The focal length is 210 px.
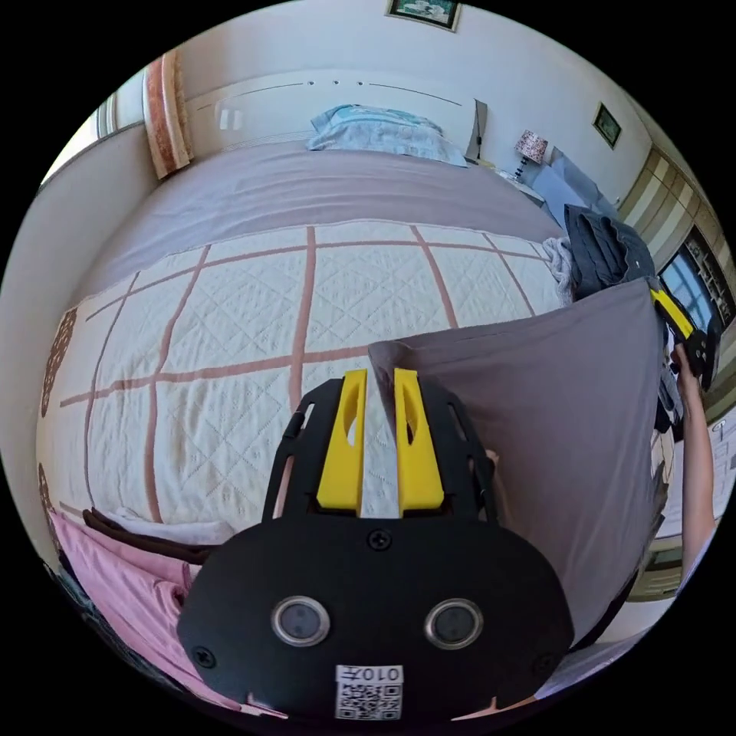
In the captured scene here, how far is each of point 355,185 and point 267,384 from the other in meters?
0.601

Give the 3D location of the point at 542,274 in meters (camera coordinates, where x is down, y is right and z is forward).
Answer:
(-0.266, 0.453, 0.420)

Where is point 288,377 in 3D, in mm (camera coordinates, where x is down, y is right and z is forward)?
(2, -96, 243)

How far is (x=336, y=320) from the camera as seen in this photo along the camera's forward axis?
281mm

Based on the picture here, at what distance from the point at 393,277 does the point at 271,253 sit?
22.1 centimetres

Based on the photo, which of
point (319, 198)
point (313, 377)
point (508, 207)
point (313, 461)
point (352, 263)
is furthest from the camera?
point (508, 207)

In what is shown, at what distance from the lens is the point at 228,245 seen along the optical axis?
0.322 m

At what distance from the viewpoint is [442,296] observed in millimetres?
329

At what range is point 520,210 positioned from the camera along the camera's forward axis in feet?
2.031

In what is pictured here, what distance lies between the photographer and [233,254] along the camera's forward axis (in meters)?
0.314

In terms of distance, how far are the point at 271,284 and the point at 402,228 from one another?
300 millimetres

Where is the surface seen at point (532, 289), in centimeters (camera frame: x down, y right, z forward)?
(-19.8, 37.4, 38.9)

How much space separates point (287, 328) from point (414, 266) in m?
0.241

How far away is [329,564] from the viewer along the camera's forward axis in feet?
0.131

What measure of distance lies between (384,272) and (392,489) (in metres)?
0.314

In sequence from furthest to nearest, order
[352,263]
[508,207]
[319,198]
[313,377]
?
[508,207] > [319,198] > [352,263] > [313,377]

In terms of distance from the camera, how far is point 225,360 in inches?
9.45

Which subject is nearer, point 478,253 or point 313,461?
point 313,461

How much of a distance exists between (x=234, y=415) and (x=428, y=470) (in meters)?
0.231

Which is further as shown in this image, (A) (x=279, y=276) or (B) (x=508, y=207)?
(B) (x=508, y=207)

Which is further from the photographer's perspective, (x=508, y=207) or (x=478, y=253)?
(x=508, y=207)

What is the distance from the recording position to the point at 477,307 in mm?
333

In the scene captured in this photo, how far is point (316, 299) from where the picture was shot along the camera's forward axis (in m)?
0.291
